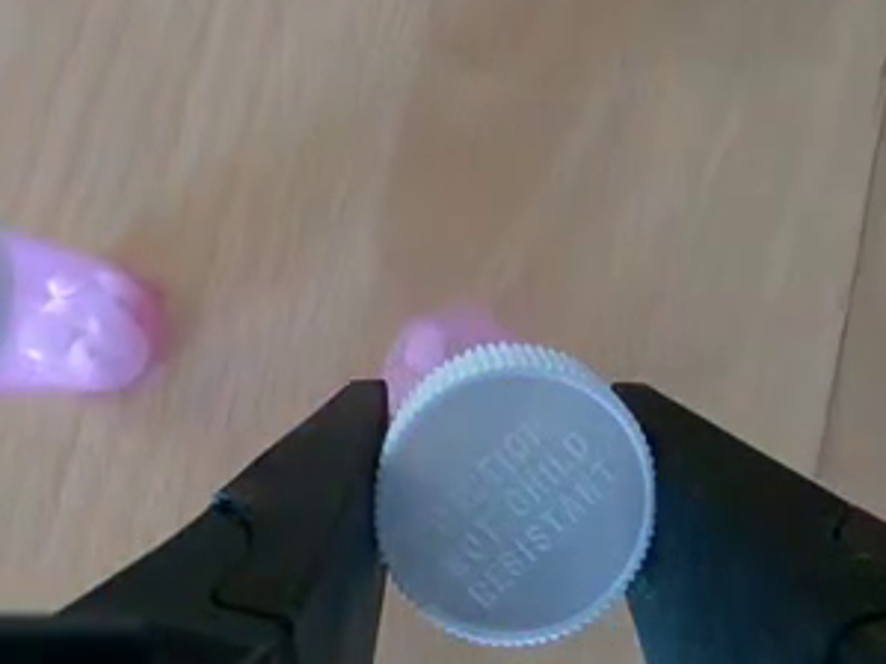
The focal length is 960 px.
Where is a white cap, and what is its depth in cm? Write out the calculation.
Pixel: (511, 496)
Opposite edges: (515, 345), (515, 644)
Apparent size = 644 - 345 = 299 px
True size ≈ 2.8 cm
Depth = focal length × true size / apparent size = 960 × 2.8 / 299 = 9.0 cm
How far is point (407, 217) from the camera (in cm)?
16.7
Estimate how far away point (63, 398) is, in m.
0.169
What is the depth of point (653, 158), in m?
0.164
